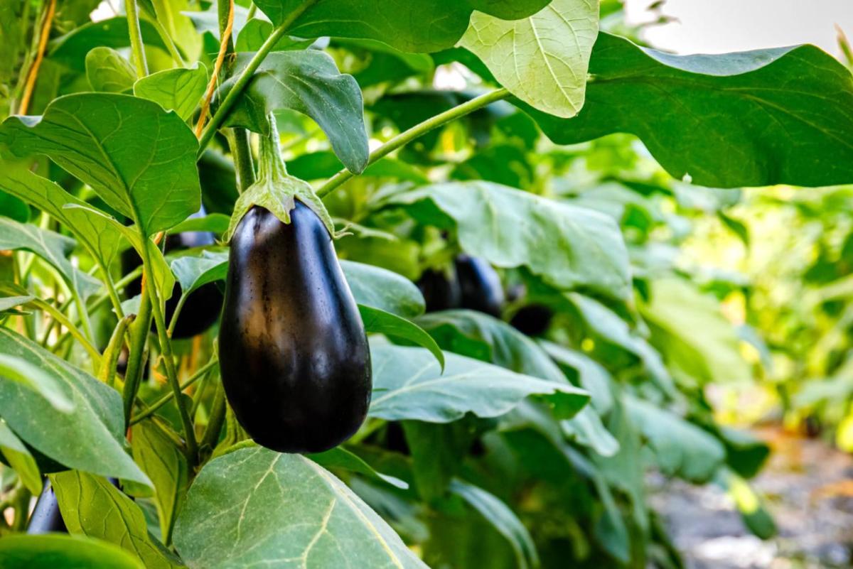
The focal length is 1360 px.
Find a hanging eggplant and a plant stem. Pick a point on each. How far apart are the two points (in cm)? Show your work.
Hanging eggplant: pixel (291, 324), depth ≈ 77.2 cm
Plant stem: pixel (170, 358), depth ≈ 85.0 cm
Offset across the image ≈ 8.7 cm
Depth offset = 85.0 - 77.2 = 7.8 cm
Distance = √(offset across the image² + depth offset²) = √(8.7² + 7.8²) = 11.7 cm
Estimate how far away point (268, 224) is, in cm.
80.0
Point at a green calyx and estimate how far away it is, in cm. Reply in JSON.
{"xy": [277, 188], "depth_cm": 81.9}
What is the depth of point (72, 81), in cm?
123.3
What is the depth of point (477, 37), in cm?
84.3
